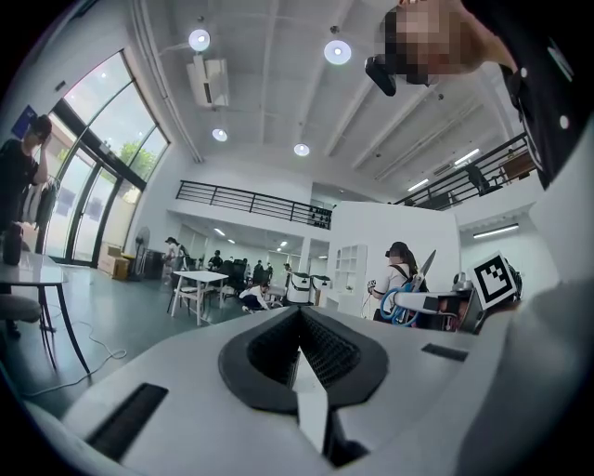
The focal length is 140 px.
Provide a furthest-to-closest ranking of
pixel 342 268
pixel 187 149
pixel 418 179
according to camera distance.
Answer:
pixel 418 179 > pixel 187 149 > pixel 342 268

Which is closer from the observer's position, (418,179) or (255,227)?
(255,227)

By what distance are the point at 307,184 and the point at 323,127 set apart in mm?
2309

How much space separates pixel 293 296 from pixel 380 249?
8.152 ft

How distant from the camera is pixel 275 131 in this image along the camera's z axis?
4665mm

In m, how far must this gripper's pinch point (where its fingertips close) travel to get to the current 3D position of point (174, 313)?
2.927

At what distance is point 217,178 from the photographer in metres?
4.774

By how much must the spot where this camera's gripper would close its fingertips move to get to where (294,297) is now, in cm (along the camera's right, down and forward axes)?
(-10.2, 159.6, 355.7)

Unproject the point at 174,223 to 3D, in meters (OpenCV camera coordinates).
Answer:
(-4.904, -0.560, 4.483)

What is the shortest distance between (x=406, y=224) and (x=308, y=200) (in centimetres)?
392.2

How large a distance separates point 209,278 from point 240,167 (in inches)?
182.95

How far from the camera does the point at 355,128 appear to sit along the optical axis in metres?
4.230

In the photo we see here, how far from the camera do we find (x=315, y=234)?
5001 millimetres

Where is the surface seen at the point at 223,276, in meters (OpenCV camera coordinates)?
(-1.534, 0.796, 2.626)

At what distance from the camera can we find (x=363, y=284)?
2770mm

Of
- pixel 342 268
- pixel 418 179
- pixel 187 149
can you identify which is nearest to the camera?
pixel 342 268

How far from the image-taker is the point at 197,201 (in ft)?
14.637

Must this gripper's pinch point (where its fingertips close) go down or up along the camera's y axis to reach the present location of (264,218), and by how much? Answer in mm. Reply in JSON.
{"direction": "up", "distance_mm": 696}

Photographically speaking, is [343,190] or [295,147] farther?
[343,190]

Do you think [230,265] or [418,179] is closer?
[230,265]

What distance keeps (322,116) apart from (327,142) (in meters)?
1.147

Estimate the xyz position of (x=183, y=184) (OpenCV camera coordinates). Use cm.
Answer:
(-442.8, -205.5, 434.5)

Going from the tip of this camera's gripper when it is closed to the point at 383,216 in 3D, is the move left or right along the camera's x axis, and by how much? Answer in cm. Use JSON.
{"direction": "right", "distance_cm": 176.0}

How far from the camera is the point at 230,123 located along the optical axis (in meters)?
4.155

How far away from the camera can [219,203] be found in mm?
4650

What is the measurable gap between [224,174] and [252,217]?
226.1 cm

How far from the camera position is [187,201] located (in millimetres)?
4214
